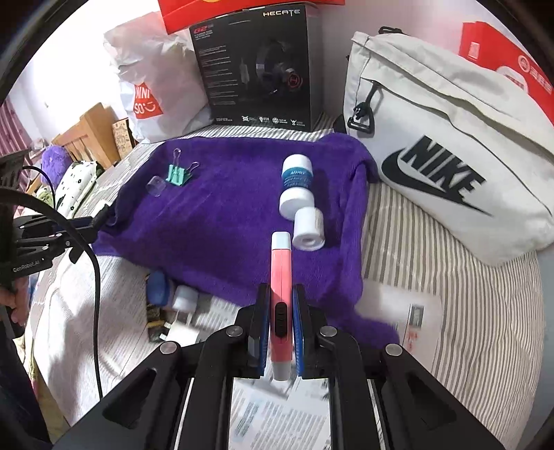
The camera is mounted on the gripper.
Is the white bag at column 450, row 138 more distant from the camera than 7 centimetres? Yes
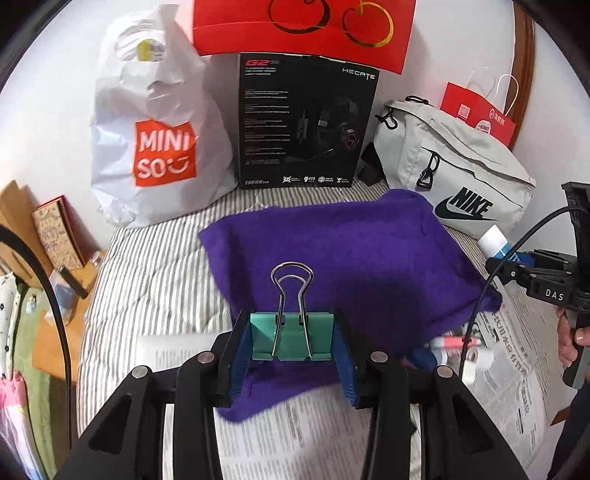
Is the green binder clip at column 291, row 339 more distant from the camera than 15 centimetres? No
